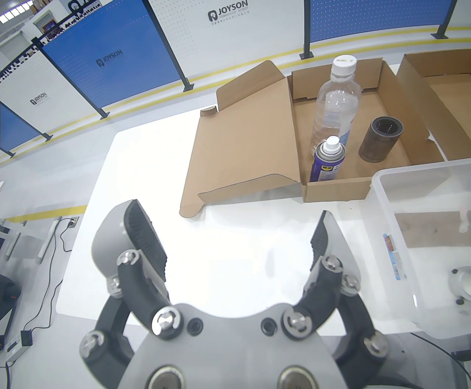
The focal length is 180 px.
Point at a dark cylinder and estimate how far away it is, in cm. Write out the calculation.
Position in the image: (385, 130)
Edges: (367, 131), (392, 147)
Size in the image = sqrt((392 - 367)^2 + (147 - 131)^2) = 30 px
Actual size: about 5.1 cm
Depth = focal length * actual size / size in the image = 180 * 5.1 / 30 = 30.6 cm
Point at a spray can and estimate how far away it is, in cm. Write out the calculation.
Position in the image: (329, 154)
Edges: (314, 157), (341, 162)
Size in the image = sqrt((341 - 314)^2 + (162 - 157)^2) = 27 px
Actual size: about 4.0 cm
Depth = focal length * actual size / size in the image = 180 * 4.0 / 27 = 26.7 cm
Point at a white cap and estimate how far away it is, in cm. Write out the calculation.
Position in the image: (344, 65)
Edges: (332, 64), (355, 66)
Size in the image = sqrt((355 - 332)^2 + (66 - 64)^2) = 23 px
Actual size: about 2.9 cm
Depth = focal length * actual size / size in the image = 180 * 2.9 / 23 = 22.7 cm
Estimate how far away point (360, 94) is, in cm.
25.0
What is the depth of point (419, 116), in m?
0.284
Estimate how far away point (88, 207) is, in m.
0.519
